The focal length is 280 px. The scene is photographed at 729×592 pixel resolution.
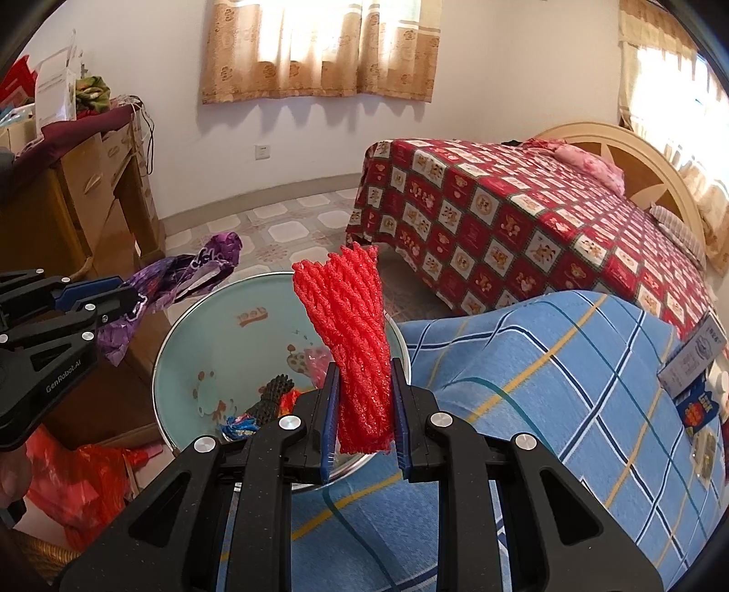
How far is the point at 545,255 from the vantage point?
570 millimetres

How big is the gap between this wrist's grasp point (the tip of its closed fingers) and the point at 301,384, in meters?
0.308

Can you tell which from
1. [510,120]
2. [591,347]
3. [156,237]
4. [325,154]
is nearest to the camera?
[591,347]

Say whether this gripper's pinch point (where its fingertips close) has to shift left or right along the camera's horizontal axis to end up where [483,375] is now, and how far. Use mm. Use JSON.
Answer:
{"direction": "right", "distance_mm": 105}

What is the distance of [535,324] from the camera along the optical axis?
0.259 meters

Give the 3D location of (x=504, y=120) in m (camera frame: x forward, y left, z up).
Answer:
(2.090, -1.416, 1.757)

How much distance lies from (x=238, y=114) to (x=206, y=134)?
0.200 meters

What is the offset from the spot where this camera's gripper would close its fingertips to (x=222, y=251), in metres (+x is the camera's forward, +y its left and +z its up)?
(0.058, 0.102, 0.071)

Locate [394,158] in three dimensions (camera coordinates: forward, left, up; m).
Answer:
(0.900, -0.119, 0.494)

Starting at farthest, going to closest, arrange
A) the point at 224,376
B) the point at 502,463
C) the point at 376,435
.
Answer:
the point at 224,376 > the point at 376,435 > the point at 502,463

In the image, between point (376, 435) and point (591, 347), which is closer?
point (376, 435)

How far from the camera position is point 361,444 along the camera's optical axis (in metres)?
0.096

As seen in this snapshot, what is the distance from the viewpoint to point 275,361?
375 millimetres

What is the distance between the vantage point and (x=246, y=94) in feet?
3.524

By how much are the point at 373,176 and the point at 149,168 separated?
112.6 centimetres

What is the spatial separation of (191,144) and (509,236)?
153.2 centimetres

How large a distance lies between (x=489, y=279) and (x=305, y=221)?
1.128m

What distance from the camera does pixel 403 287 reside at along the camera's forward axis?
1.199m

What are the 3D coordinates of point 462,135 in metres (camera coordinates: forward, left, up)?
(2.203, -0.960, 1.540)

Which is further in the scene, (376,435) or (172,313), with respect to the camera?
(172,313)

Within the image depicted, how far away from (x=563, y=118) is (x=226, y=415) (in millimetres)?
2924

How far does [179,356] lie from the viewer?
0.756ft

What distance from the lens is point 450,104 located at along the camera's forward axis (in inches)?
74.15

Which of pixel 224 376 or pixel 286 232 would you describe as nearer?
pixel 224 376

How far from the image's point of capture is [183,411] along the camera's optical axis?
0.712ft

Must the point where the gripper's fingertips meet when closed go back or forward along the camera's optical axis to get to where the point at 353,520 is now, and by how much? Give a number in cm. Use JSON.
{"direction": "forward", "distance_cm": 2.4}

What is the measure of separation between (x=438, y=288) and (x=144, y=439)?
1.057 m
